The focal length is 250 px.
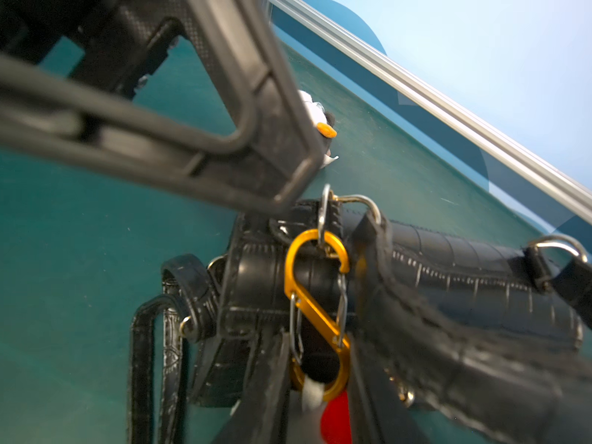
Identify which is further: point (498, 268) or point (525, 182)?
point (525, 182)

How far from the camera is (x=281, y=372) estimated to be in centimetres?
8.3

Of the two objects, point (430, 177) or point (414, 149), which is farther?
point (414, 149)

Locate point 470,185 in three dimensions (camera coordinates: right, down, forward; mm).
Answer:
(356, -70, 482)

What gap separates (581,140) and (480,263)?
0.466m

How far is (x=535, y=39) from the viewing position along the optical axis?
1.170ft

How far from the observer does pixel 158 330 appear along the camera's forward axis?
0.618 feet

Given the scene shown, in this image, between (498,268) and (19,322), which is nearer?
(498,268)

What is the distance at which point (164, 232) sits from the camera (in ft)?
0.772

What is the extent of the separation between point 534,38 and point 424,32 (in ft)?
0.568

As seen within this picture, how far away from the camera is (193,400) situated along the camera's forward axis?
15.1cm

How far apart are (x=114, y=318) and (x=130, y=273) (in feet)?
0.108

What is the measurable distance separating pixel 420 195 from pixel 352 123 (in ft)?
0.646

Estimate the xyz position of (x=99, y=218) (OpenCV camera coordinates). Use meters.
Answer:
(-0.168, -0.003, 0.225)

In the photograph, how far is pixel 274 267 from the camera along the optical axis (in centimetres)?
10.8

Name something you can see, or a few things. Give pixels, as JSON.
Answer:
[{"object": "red-and-white decoration", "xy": [335, 421]}, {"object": "silver metal ring", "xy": [322, 213]}, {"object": "orange S-shaped metal carabiner clip", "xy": [315, 312]}]

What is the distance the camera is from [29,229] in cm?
20.4

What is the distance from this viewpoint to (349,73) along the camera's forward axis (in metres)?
0.554
